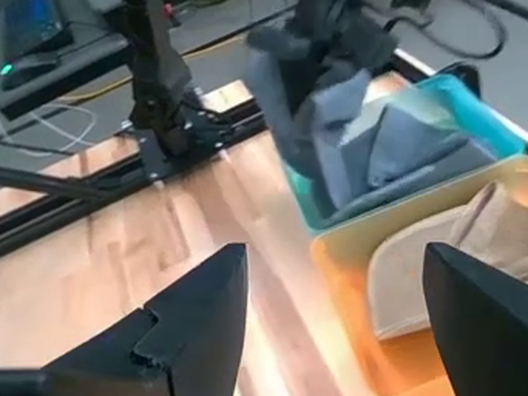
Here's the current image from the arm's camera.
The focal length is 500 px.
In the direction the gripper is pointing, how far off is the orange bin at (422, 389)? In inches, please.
about 8.7 in
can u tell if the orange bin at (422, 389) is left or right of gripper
right
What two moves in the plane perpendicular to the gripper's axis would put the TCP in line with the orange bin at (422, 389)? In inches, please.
3.6 in right and 9.7 in down
